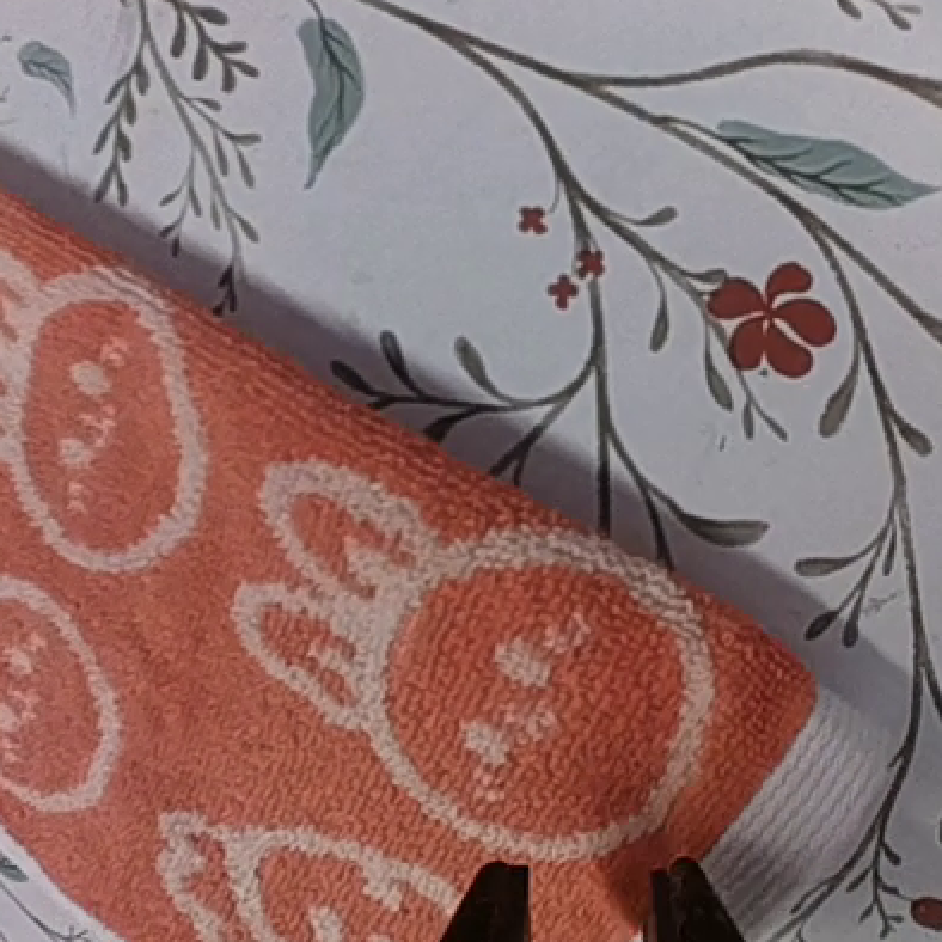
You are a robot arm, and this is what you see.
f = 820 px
Question: I'm trying to aim at the orange towel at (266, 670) — tell me the sideways and up/down shift.
[a] right by 4.8cm, up by 1.2cm
[b] left by 4.8cm, up by 1.2cm
Answer: b

Question: Quick check: fingertips to the orange towel, along the approach axis, how far?
[a] 2.9cm
[b] 5.4cm
Answer: a

